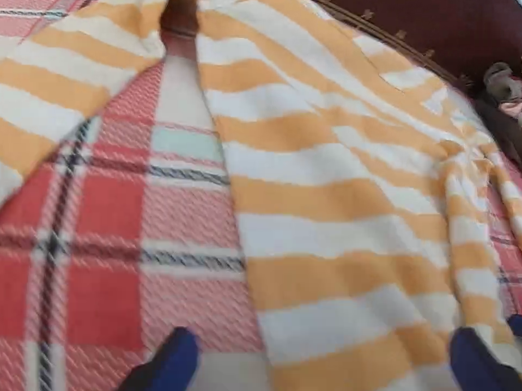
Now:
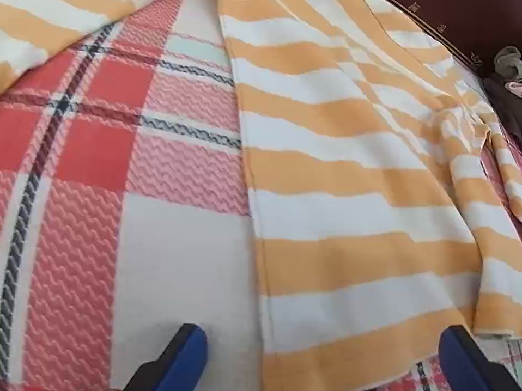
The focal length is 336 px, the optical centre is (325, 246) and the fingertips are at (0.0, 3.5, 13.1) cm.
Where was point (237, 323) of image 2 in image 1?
out of view
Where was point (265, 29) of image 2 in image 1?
[255, 100]
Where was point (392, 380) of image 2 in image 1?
out of view
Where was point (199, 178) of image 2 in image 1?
[219, 319]
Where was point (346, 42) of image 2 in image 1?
[342, 97]
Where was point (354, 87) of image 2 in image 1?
[356, 162]
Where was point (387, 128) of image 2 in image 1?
[391, 209]
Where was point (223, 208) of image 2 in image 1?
[250, 347]
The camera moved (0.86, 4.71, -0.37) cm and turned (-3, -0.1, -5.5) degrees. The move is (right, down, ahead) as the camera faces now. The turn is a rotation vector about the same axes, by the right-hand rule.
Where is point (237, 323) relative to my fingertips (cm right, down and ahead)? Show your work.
Match in image 1: out of view, so can't triangulate
Estimated depth ≈ 11.9 cm
Right of the camera = (x - centre x) · depth / focal length = (237 - 325) · 11.9 / 336 = -3.1 cm
Down from the camera = (y - centre y) · depth / focal length = (323 - 246) · 11.9 / 336 = 2.7 cm
Offset = (right, down, depth) - fingertips = (-3.1, 2.7, 11.9) - (0.0, 3.5, 13.1) = (-3.1, -0.8, -1.2) cm
Between the fingers? maybe
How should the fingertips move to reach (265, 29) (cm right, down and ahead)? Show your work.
Match in image 1: (255, 100)
Lens distortion: too large to triangulate
Estimated depth ≈ 20.2 cm
Right of the camera ≈ -4.3 cm
Down from the camera ≈ -15.6 cm
Offset = (right, down, depth) - fingertips = (-4.3, -15.6, 20.2) - (0.0, 3.5, 13.1) = (-4.3, -19.1, 7.1) cm
Between the fingers? no
